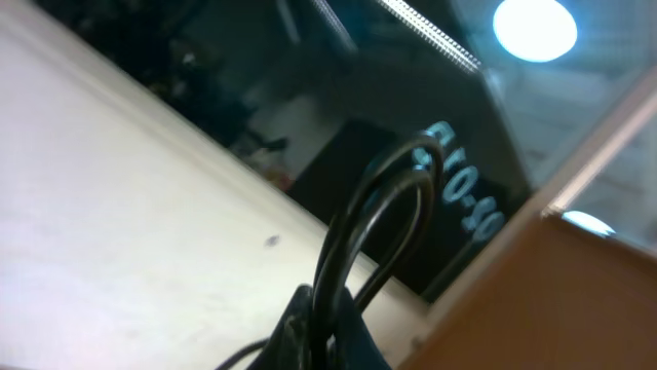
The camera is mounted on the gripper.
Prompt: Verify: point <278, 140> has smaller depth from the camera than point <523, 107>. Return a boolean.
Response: true

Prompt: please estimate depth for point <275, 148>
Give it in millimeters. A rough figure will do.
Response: 583mm

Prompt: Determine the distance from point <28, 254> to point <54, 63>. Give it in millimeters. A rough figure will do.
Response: 227mm

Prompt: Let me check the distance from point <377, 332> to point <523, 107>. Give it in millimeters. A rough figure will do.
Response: 641mm

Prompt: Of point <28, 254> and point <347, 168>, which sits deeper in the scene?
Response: point <347, 168>

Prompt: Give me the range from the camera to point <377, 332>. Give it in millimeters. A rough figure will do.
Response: 770mm

